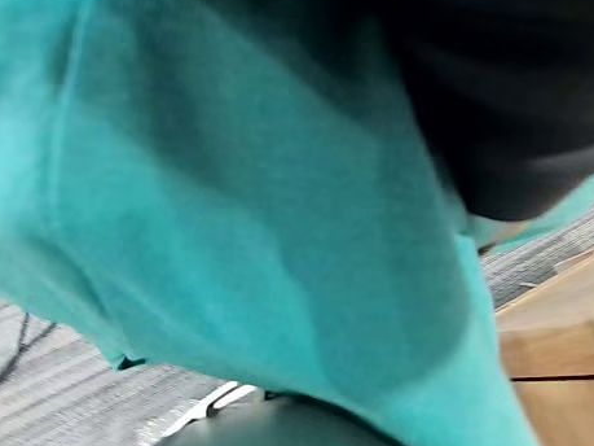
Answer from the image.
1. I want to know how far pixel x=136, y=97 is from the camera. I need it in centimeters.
About 6.4 centimeters.
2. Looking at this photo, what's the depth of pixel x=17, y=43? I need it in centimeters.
About 6.6 centimeters.
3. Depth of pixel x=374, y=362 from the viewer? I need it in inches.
About 2.8 inches.
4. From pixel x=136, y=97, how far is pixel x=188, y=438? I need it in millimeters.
About 87 millimeters.
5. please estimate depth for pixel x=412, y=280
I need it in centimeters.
About 6.8 centimeters.
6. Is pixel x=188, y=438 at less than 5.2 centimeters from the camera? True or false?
False.
